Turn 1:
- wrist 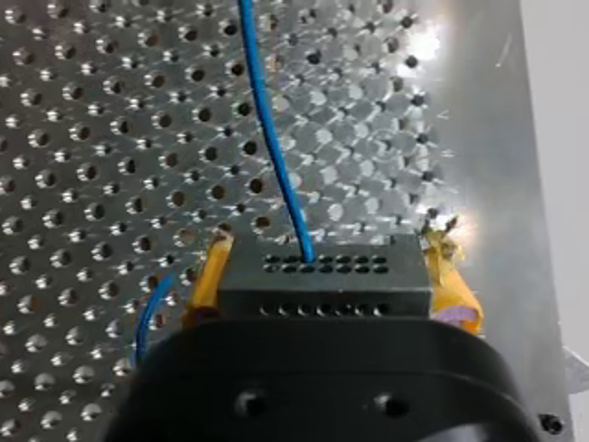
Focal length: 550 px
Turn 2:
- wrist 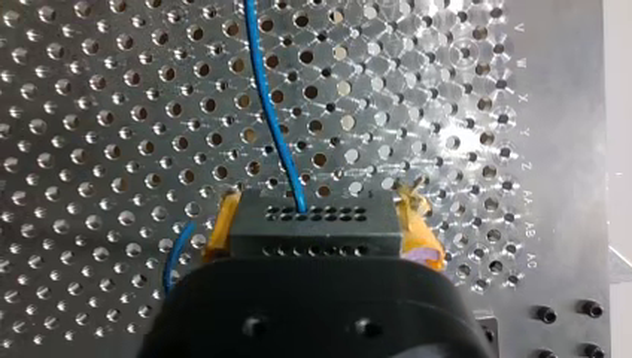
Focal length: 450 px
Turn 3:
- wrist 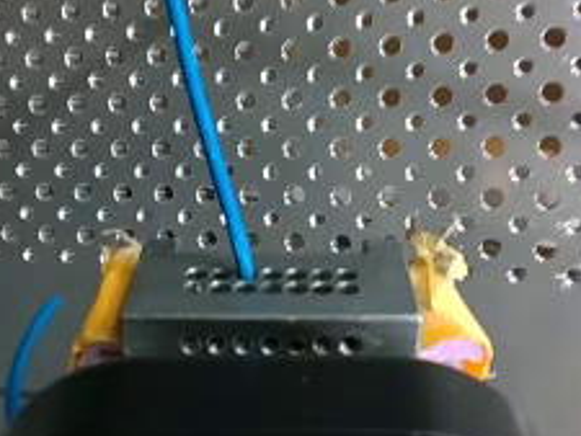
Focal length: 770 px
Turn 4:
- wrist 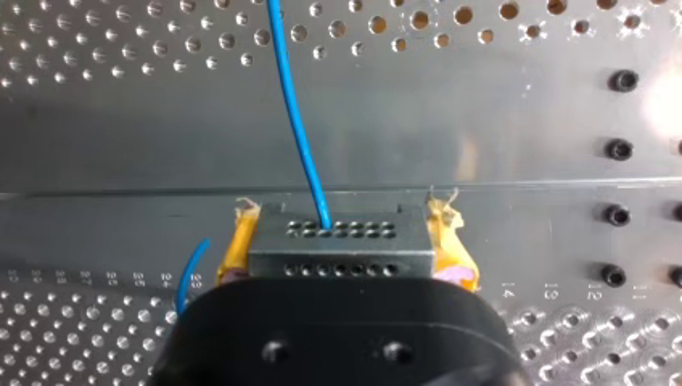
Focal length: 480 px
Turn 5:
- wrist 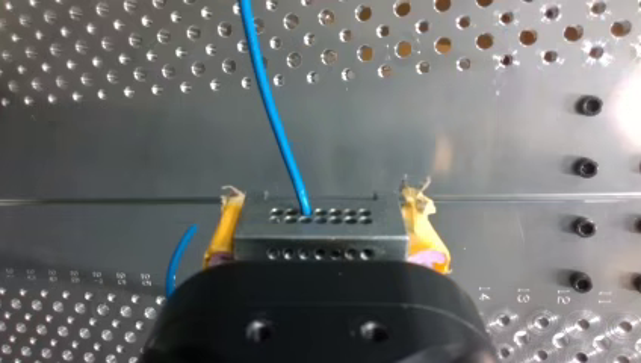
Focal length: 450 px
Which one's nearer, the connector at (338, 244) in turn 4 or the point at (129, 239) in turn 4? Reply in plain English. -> Closer: the connector at (338, 244) in turn 4
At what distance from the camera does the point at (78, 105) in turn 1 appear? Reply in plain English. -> That's 11.1 inches.
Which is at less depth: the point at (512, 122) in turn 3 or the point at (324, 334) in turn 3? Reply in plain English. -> The point at (324, 334) in turn 3 is closer to the camera.
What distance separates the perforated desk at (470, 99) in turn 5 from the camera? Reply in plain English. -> 9.3 inches.
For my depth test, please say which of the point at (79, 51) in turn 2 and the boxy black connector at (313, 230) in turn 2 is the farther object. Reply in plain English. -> The point at (79, 51) in turn 2, by depth.
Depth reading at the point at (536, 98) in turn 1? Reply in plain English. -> The camera is 11.9 inches from the point at (536, 98) in turn 1.
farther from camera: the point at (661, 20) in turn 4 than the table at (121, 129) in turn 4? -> no
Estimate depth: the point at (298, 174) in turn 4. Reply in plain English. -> Around 10.3 inches.
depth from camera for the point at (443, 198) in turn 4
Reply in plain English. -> I'd estimate 9.7 inches.
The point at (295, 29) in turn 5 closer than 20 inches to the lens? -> yes
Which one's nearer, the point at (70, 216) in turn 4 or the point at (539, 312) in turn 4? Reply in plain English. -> The point at (539, 312) in turn 4 is closer.
